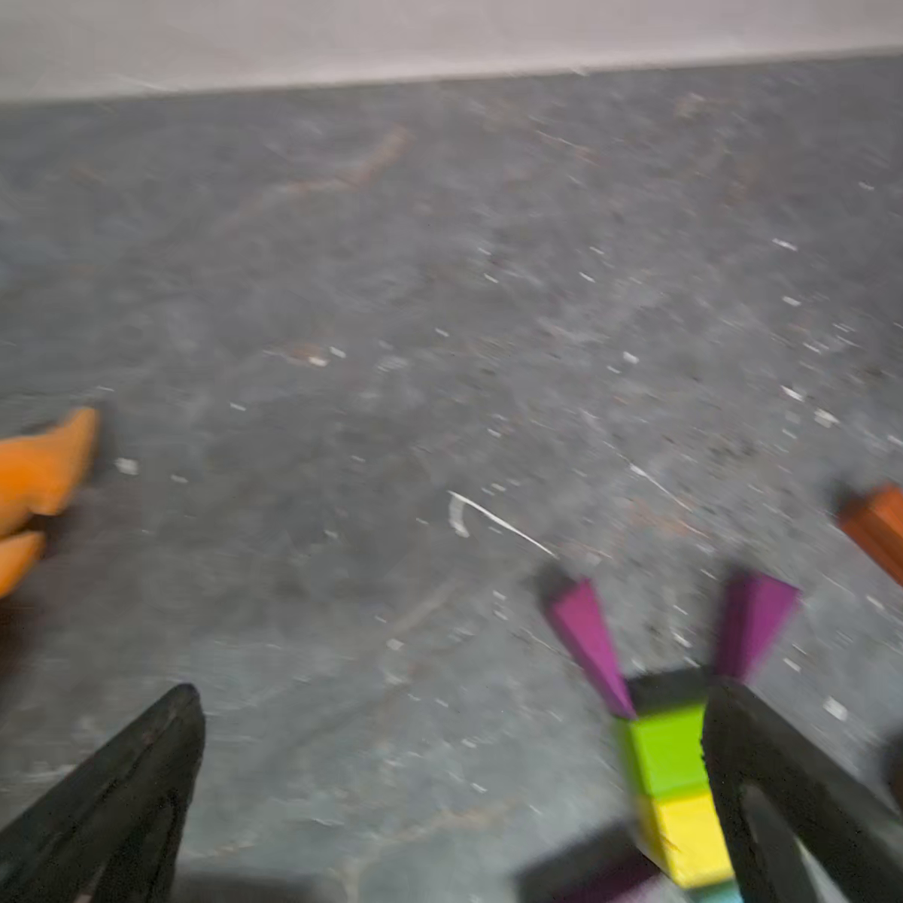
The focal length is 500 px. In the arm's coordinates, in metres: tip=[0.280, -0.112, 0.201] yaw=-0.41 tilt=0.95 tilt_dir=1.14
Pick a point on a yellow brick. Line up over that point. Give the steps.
Yellow brick: at (683, 835)
Going straight down, the gripper lands at: (442, 712)
Gap right in the picture ≈ 0.104 m
Gap up in the picture ≈ -0.044 m
Picture right, in the arm's axes = (cos(yaw), sin(yaw)) = (cos(-0.41), sin(-0.41)) = (0.917, -0.399)
Picture up, in the arm's axes = (-sin(yaw), cos(yaw)) = (0.399, 0.917)
Move = gap right × picture right + gap up × picture up = 0.104 × (0.917, -0.399) + (-0.044) × (0.399, 0.917) = (0.078, -0.082) m
Target = tip + move = (0.280, -0.112) + (0.078, -0.082) = (0.358, -0.194) m
Length of the move = √(0.078² + (-0.082)²) = 0.113 m
Lined up before moving (within 0.02 m)? 0.113 ≥ 0.02, so no
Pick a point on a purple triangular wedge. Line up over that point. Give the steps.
Purple triangular wedge: at (578, 622)
Going straight down, the gripper lands at: (442, 712)
Gap right in the picture ≈ 0.067 m
Gap up in the picture ≈ 0.038 m
Picture right, in the arm's axes = (cos(yaw), sin(yaw)) = (cos(-0.41), sin(-0.41)) = (0.917, -0.399)
Picture up, in the arm's axes = (-sin(yaw), cos(yaw)) = (0.399, 0.917)
Move = gap right × picture right + gap up × picture up = 0.067 × (0.917, -0.399) + 0.038 × (0.399, 0.917) = (0.077, 0.008) m
Target = tip + move = (0.280, -0.112) + (0.077, 0.008) = (0.357, -0.104) m
Length of the move = √(0.077² + 0.008²) = 0.077 m
Lined up before moving (within 0.02 m)? 0.077 ≥ 0.02, so no
